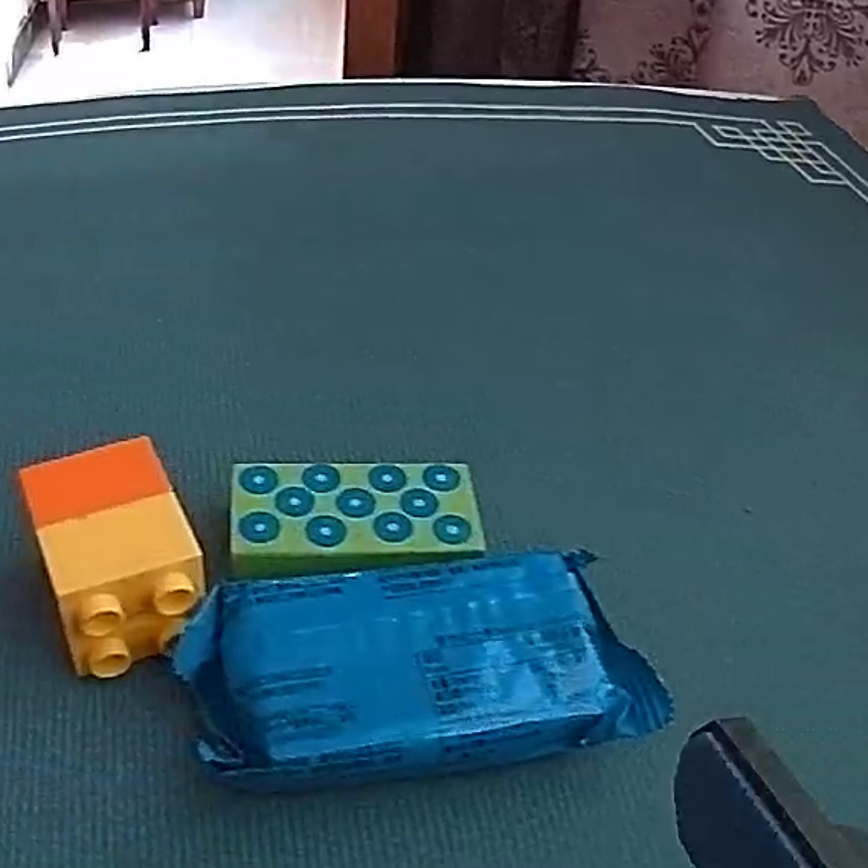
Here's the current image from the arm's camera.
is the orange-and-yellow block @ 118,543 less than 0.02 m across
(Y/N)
N

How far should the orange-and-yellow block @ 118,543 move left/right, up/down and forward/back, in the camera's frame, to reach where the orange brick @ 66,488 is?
0.014 m to the left / 0.011 m up / 0.010 m forward

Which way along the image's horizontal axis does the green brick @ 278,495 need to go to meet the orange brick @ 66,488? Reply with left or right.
left

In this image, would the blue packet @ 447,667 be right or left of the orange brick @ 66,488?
right

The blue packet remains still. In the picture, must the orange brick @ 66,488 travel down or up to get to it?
down

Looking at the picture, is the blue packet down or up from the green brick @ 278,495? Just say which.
down

